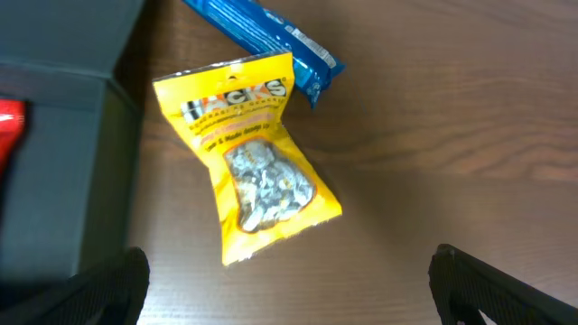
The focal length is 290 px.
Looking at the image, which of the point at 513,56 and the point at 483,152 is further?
the point at 513,56

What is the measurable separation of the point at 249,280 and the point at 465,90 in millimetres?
312

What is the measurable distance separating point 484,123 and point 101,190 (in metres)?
0.381

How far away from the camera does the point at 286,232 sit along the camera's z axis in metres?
0.250

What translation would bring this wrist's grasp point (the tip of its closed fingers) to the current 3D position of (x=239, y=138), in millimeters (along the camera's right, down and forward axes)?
(-35, -52, 130)

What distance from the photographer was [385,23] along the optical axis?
32.3 cm

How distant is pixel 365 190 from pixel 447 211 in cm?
9.7

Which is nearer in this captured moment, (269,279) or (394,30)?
(269,279)

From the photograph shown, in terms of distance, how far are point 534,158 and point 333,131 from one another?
0.252 metres

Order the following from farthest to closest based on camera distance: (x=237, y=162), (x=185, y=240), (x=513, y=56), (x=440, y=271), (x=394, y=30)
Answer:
(x=513, y=56)
(x=394, y=30)
(x=185, y=240)
(x=237, y=162)
(x=440, y=271)

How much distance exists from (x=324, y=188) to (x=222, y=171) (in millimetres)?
89

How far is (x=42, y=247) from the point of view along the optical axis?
0.229 m

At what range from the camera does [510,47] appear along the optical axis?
356 millimetres

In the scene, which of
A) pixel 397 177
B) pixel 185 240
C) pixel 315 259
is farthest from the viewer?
pixel 397 177

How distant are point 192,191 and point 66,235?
0.103 metres

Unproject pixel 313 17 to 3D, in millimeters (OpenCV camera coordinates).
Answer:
(29, -150, 305)

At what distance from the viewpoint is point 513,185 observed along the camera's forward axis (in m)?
0.332

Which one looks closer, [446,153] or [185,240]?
[185,240]

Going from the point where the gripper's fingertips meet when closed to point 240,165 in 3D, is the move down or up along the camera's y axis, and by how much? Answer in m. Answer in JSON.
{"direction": "up", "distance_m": 0.031}

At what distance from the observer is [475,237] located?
313mm

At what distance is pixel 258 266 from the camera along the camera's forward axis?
0.263 metres

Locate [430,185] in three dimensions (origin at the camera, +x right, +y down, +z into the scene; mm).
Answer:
(152, 26, 309)

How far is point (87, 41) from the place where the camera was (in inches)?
7.38

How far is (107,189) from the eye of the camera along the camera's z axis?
0.196 m

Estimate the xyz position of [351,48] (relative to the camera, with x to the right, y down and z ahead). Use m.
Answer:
(0.070, -0.120, 0.310)

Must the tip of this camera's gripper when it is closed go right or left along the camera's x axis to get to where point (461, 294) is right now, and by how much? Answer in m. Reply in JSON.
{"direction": "right", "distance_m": 0.047}

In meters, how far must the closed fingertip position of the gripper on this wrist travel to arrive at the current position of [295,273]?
0.187
